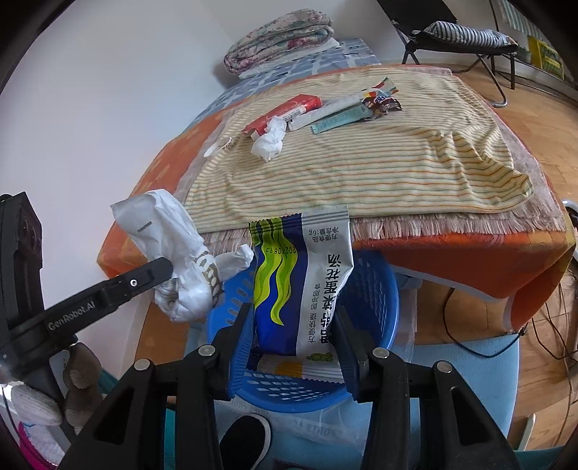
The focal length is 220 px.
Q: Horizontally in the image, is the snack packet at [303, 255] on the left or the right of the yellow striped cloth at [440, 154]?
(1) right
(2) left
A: 2
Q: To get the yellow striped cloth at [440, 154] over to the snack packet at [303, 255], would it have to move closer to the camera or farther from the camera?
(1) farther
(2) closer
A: 2
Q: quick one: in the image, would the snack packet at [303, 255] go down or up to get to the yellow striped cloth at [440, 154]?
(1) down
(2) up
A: 2
